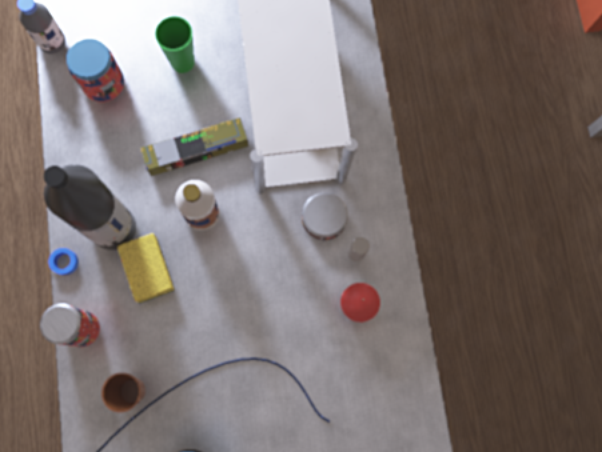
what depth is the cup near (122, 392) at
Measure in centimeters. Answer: around 108 cm
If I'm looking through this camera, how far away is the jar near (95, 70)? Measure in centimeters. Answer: around 112 cm
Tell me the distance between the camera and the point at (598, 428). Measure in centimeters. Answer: around 197 cm
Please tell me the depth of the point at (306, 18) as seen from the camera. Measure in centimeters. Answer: around 107 cm
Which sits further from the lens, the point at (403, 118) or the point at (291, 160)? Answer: the point at (403, 118)
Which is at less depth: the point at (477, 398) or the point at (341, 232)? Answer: the point at (341, 232)
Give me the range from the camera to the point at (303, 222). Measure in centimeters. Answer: around 114 cm
